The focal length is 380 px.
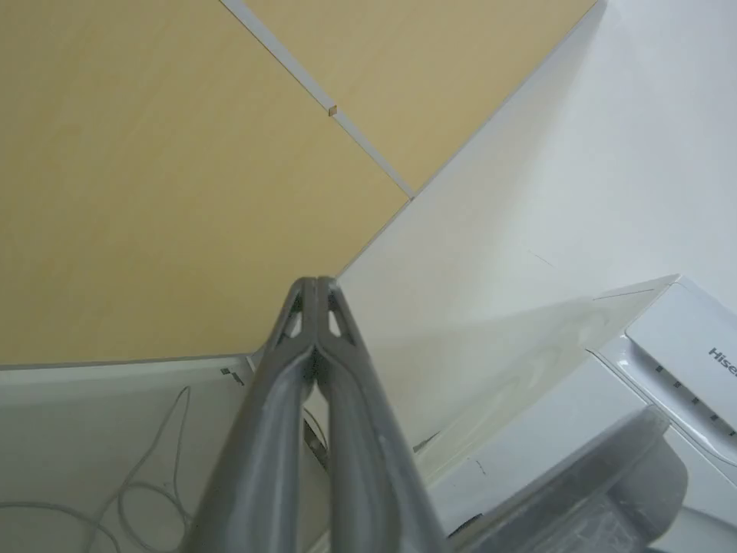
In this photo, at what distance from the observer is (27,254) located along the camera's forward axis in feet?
1.54

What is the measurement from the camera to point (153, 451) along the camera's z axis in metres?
0.76

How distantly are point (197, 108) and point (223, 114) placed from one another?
0.130 feet

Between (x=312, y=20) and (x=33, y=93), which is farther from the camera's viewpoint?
(x=312, y=20)

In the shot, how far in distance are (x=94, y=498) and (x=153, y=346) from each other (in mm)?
311

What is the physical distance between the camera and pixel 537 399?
1.602 ft

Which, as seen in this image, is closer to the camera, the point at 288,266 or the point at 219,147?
the point at 219,147

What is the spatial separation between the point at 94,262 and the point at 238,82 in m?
0.37

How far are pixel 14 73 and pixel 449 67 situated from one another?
0.71 m

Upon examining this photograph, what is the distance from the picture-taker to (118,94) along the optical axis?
410 mm

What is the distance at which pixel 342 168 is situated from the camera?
78.7 centimetres

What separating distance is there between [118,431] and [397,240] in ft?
2.81

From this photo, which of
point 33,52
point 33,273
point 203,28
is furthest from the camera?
point 33,273

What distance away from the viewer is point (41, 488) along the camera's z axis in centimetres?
54.9

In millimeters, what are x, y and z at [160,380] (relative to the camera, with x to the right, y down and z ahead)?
(-536, 271, 913)

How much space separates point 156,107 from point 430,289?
2.715ft

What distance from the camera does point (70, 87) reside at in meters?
0.37

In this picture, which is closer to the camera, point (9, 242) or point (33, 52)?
point (33, 52)

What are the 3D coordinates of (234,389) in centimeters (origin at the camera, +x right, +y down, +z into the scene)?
(-40.2, 34.1, 109.0)

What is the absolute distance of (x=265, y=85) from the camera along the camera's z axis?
0.53 metres

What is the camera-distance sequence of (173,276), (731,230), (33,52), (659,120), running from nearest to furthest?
(33,52), (173,276), (731,230), (659,120)

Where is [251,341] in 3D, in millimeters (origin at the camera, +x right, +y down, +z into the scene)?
(-350, 195, 1089)

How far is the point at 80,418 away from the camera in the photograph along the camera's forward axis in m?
0.69
